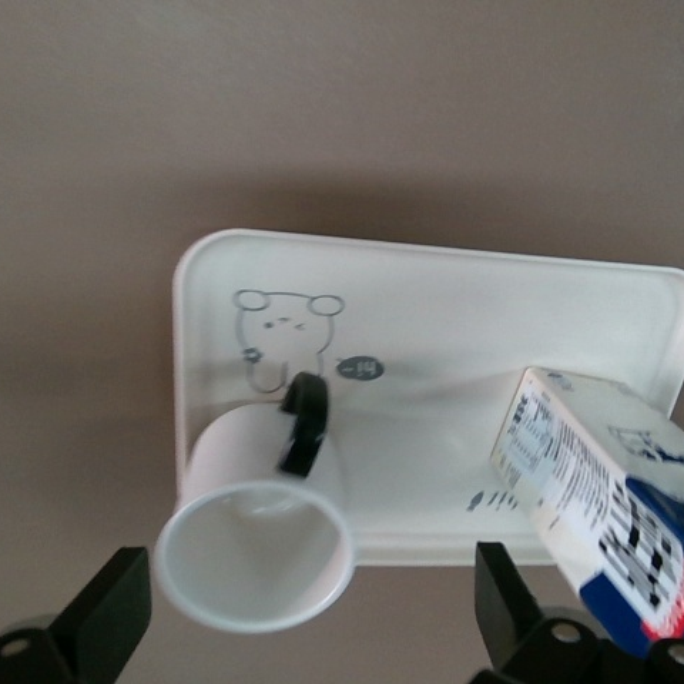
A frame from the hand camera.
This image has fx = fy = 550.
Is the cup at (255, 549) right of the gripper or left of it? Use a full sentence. Aligning the TCP with the cup at (255, 549) requires a shift to the left.
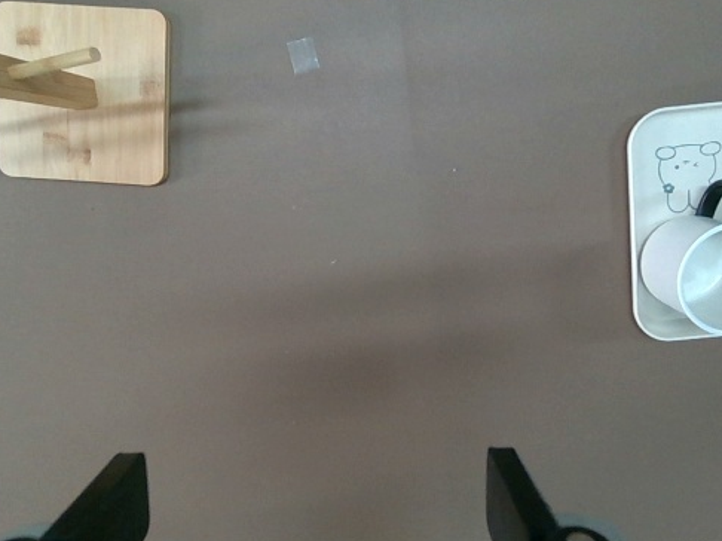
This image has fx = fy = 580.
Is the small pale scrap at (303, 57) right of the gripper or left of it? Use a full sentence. Aligning the TCP with the small pale scrap at (303, 57) requires a shift to the left.
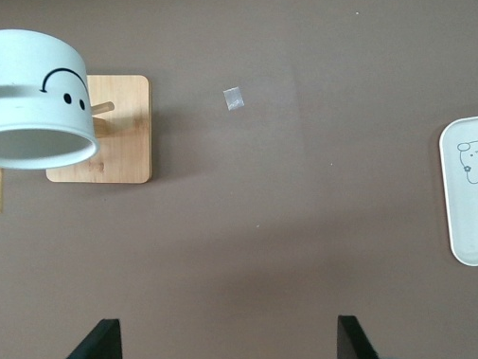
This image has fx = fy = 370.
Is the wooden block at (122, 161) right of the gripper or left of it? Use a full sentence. Aligning the TCP with the wooden block at (122, 161) requires a shift to the left.
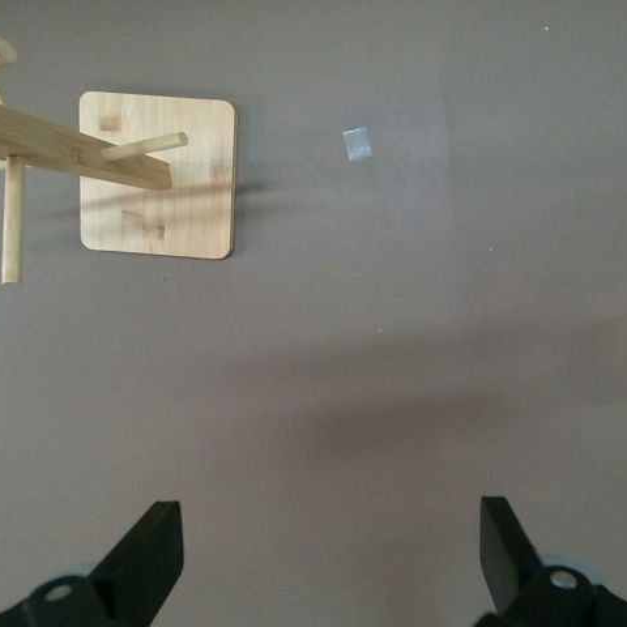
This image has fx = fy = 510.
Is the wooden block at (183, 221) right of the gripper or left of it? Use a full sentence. Aligning the TCP with the wooden block at (183, 221) requires a shift to the left.
